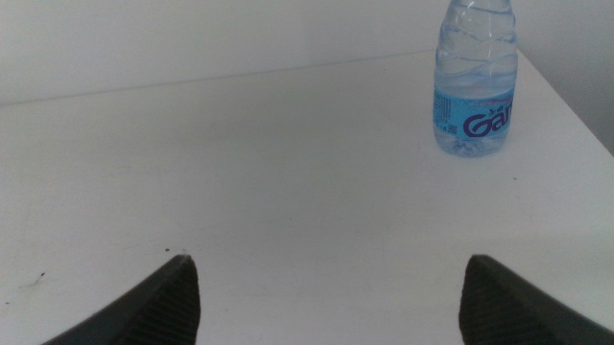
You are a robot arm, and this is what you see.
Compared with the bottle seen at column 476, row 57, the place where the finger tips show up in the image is lower.
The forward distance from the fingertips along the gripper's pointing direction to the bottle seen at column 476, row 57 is 24.6 centimetres.
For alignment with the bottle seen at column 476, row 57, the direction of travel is right.
